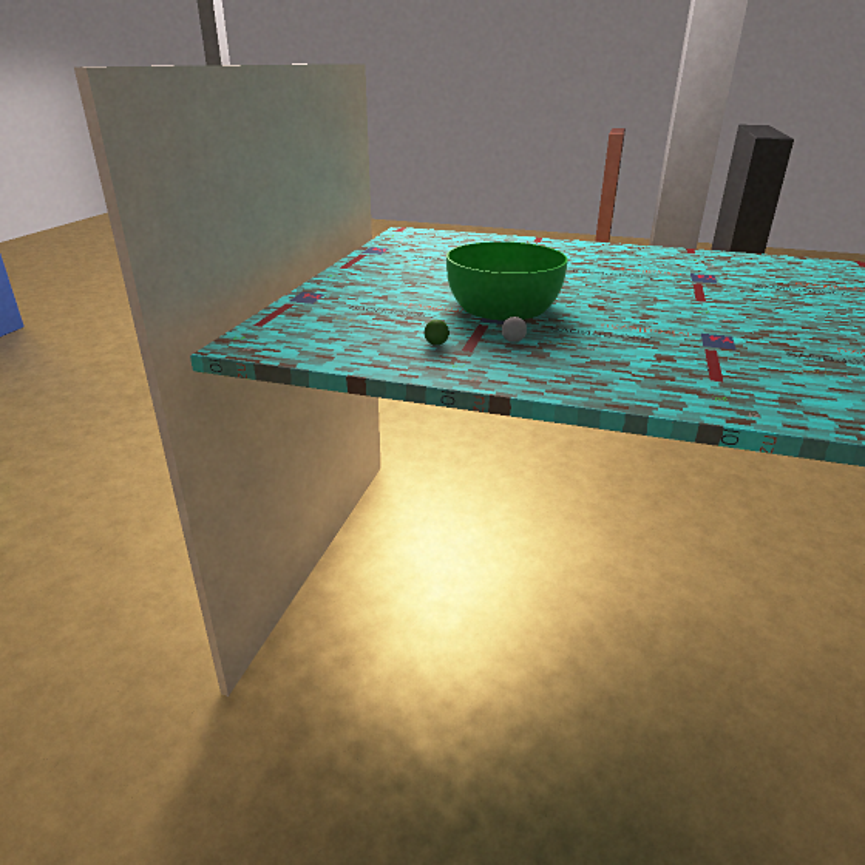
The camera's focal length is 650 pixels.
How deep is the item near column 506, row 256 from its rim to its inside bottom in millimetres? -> 91
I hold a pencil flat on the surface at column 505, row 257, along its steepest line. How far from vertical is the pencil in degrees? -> 6
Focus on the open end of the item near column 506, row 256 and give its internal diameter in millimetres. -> 222
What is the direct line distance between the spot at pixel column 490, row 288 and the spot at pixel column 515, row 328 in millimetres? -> 110
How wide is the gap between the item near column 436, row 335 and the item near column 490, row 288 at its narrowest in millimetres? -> 112
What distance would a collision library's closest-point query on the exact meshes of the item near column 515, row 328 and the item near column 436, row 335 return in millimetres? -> 91
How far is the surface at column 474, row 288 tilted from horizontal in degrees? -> 82
